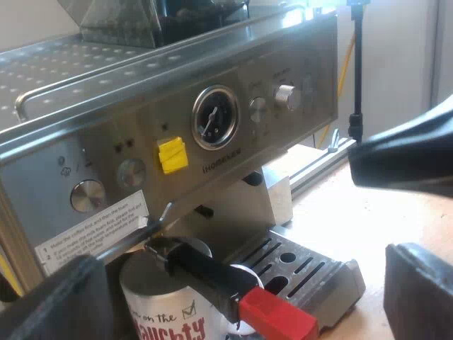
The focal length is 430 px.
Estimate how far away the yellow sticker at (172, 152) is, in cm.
29.6
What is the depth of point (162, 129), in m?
0.269
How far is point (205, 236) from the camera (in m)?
0.474
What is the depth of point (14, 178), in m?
0.211
